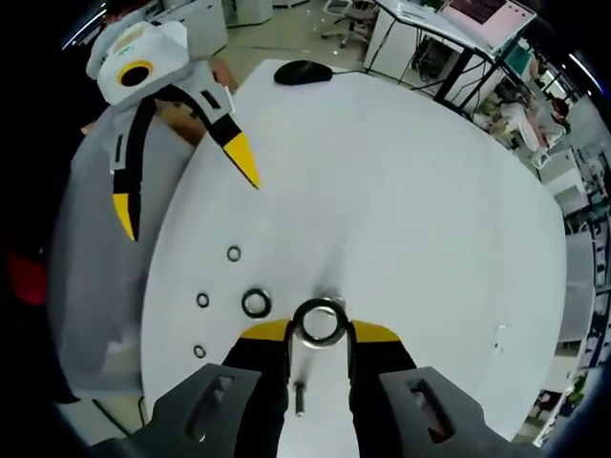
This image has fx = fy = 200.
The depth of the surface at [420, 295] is 8.9 in.
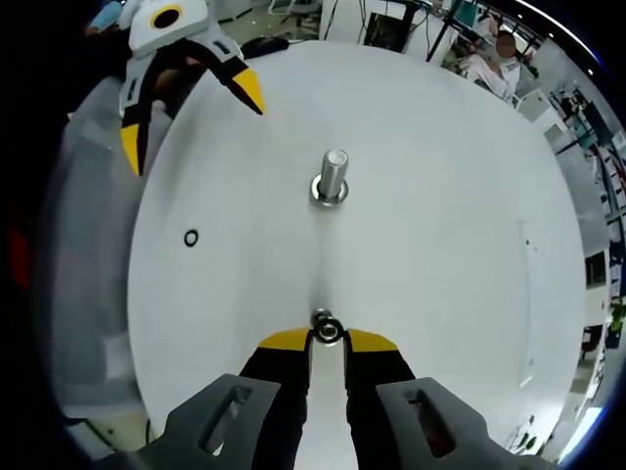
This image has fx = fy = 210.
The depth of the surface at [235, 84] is 5.1 in.
